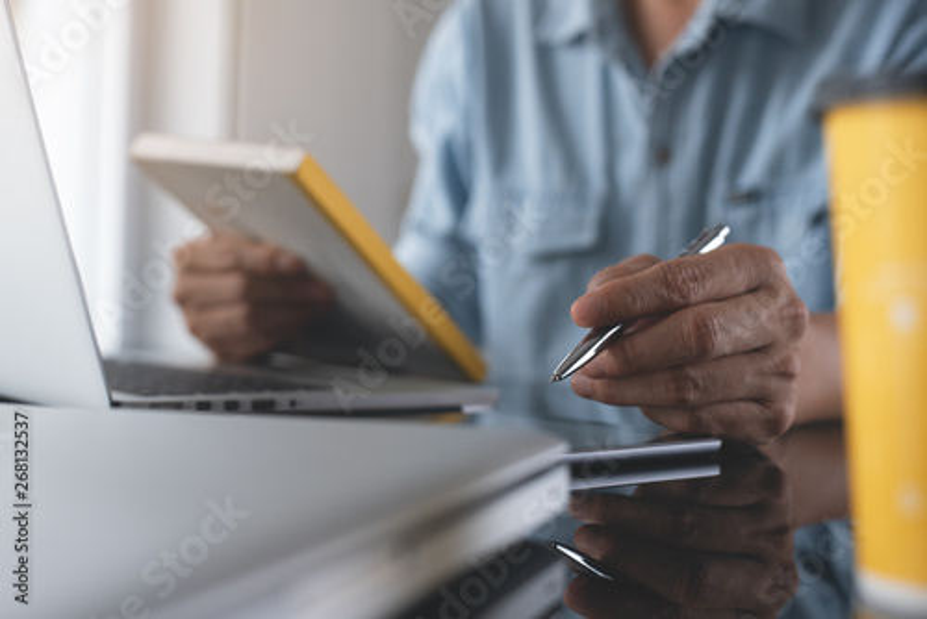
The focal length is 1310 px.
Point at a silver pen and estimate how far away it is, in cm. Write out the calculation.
Location: (622, 328)
Opposite edges: (551, 380), (727, 227)
Size in the image = √((727 - 551)² + (380 - 227)²) = 233 px
Actual size ≈ 12.0 cm
Distance from the camera = focal length · actual size / size in the image = 1310 · 12.0 / 233 = 67.5 cm
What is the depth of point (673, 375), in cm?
73.7
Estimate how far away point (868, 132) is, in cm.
47.4
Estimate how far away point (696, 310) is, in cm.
71.1
